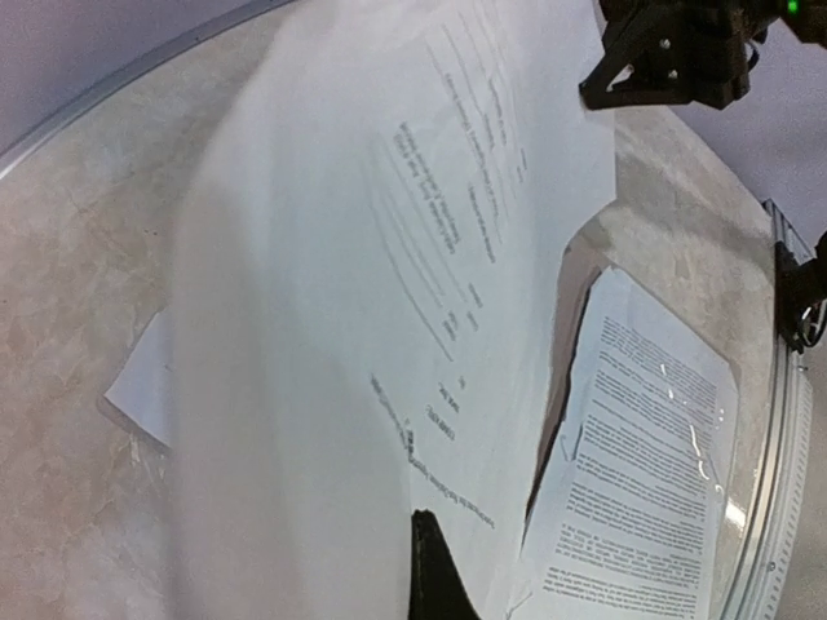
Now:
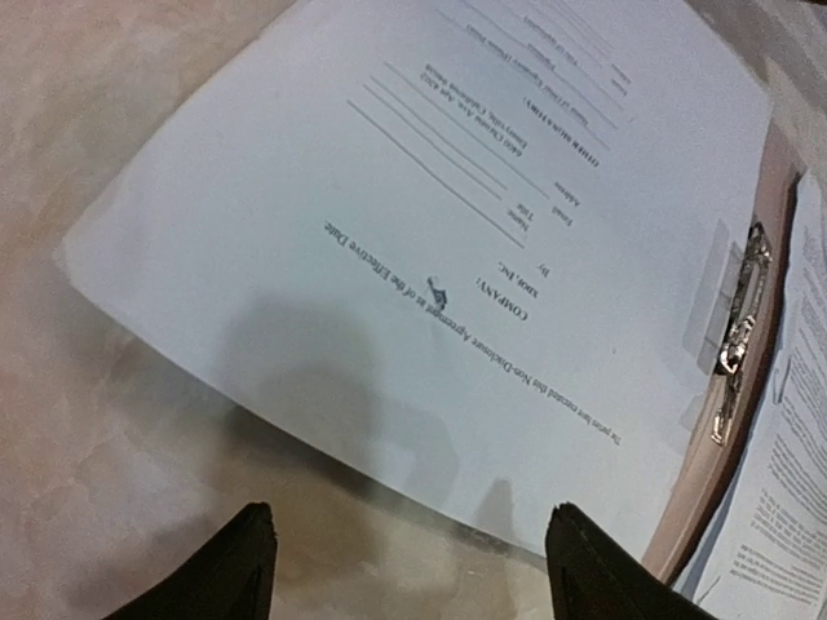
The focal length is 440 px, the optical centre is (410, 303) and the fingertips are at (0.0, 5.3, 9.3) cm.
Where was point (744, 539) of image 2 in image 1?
[552, 563]
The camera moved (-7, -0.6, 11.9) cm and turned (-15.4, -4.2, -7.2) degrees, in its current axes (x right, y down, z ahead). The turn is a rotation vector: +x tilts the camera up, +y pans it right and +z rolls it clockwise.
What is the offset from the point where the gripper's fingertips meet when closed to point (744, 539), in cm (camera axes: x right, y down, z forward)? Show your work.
Match in image 1: (552, 563)
Lens distortion: too large to triangulate
Depth by eye: about 14.9 cm
Right of the camera: about 16.2 cm
Down from the camera: about 11.5 cm
From the fingertips = (right, down, depth) - fingertips = (16.2, 11.5, 14.9) - (0.0, 5.3, 9.3) = (16.2, 6.2, 5.6) cm
Would closing now pinch that exact spot? no
